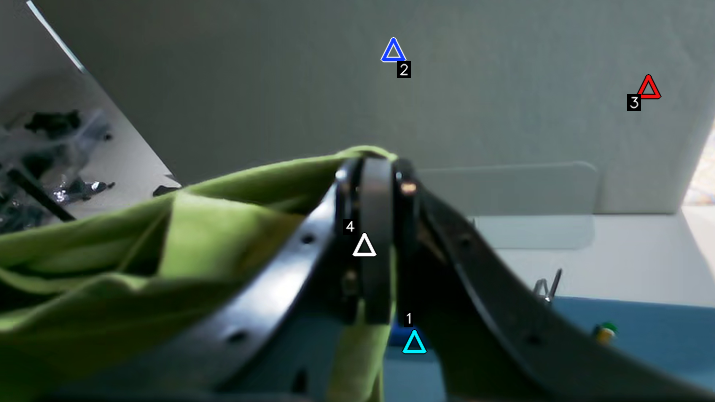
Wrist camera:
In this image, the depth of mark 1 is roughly 0.466 metres.
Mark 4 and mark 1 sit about 0.406 metres from each other.
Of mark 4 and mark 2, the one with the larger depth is mark 2.
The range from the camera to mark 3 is 0.384 metres.
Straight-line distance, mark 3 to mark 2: 0.266 metres.
